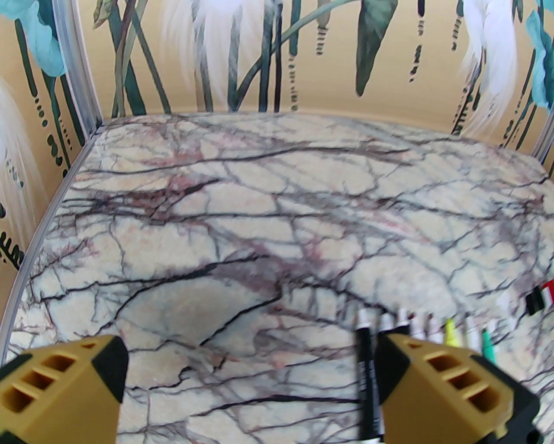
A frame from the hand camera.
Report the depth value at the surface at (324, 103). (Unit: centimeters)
49.3

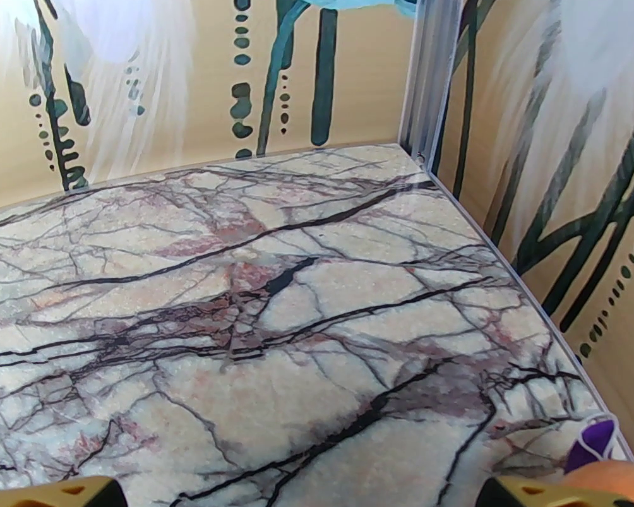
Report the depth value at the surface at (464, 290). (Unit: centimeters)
30.7

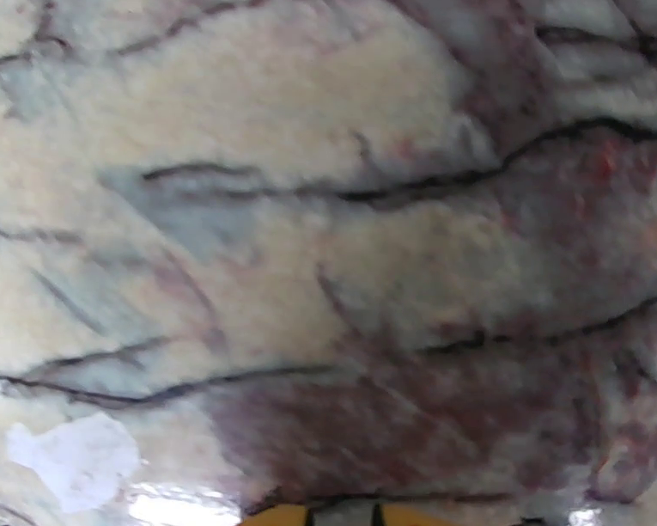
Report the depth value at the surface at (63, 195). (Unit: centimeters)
10.4

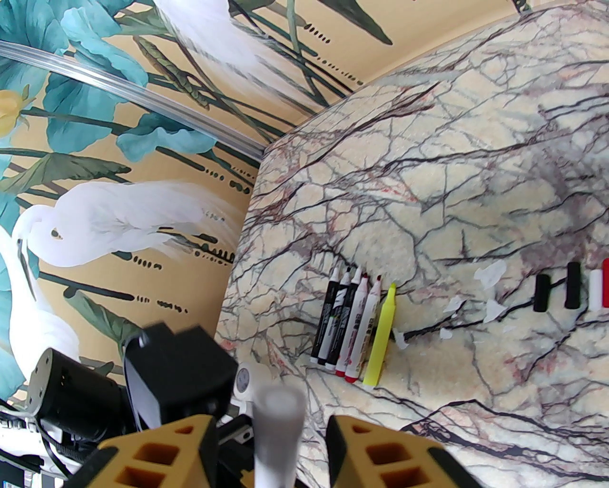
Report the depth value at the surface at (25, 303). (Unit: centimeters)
55.0

